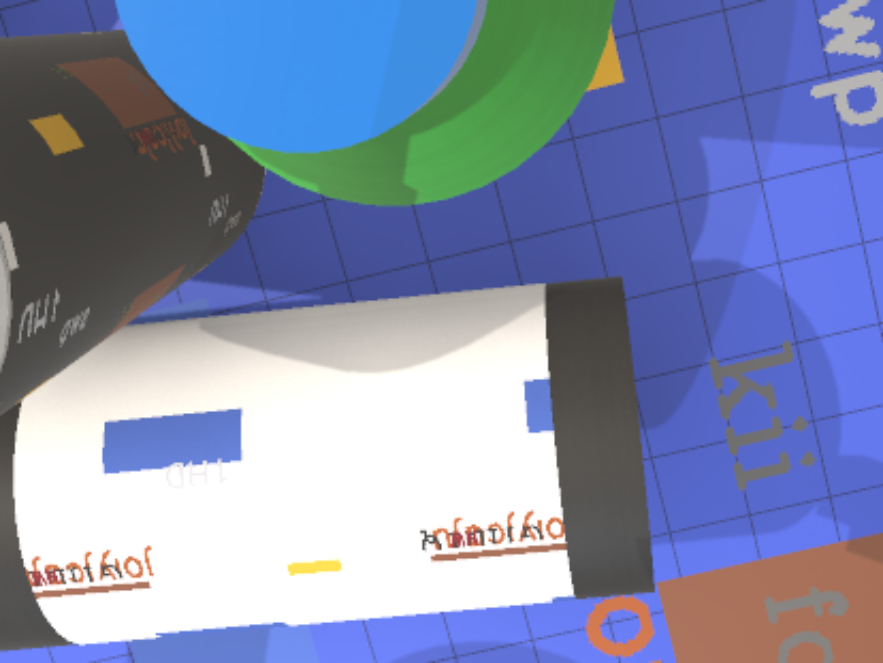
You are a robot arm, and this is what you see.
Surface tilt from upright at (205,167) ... 0 degrees
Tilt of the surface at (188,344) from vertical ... 19 degrees
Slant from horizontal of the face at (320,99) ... 0 degrees
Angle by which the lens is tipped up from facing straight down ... 16 degrees
